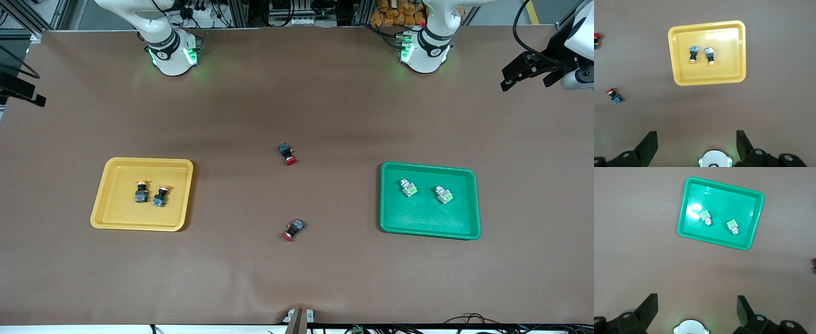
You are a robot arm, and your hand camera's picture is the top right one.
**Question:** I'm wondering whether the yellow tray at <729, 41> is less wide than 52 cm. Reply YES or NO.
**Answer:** YES

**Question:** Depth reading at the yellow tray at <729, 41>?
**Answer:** 59.8 cm

